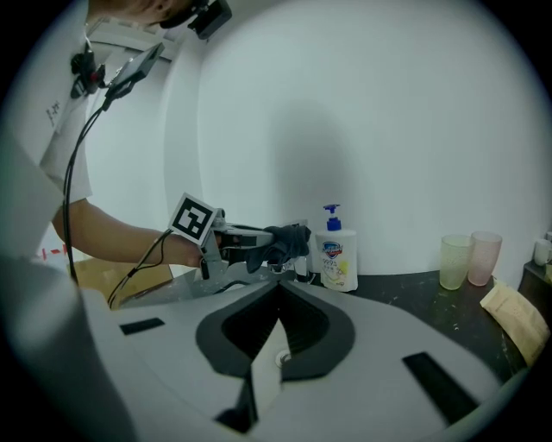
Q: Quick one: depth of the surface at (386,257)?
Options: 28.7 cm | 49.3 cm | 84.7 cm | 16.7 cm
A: 28.7 cm
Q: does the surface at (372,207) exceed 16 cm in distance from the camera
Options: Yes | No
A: Yes
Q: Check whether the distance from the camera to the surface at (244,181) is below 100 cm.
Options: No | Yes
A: Yes
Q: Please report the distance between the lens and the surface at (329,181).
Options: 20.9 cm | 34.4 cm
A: 34.4 cm
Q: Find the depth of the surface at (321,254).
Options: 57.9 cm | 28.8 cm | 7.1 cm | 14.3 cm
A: 28.8 cm
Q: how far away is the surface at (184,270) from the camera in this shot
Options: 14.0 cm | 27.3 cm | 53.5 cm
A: 53.5 cm
